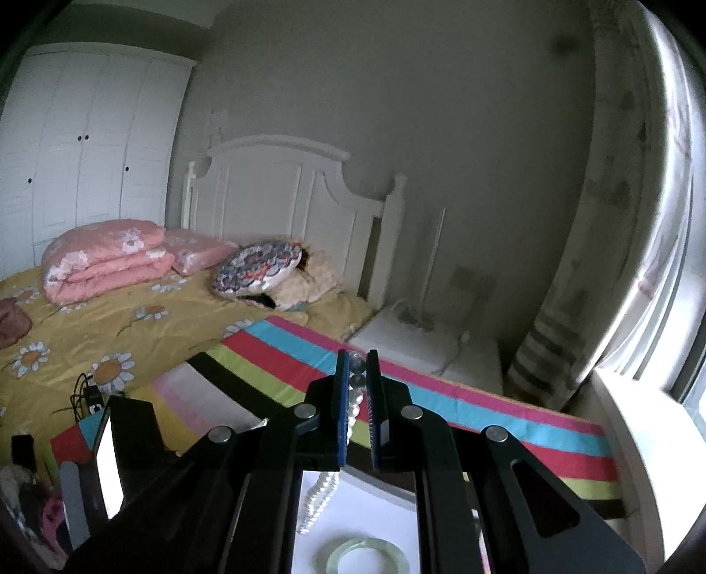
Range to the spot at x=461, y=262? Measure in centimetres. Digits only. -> 101.5
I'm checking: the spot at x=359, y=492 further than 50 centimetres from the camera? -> No
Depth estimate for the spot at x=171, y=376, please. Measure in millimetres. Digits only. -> 357
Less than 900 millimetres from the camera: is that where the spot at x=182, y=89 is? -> No
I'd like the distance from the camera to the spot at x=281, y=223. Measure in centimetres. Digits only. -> 129.7
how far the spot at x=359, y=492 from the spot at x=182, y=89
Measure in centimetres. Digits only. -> 267.4
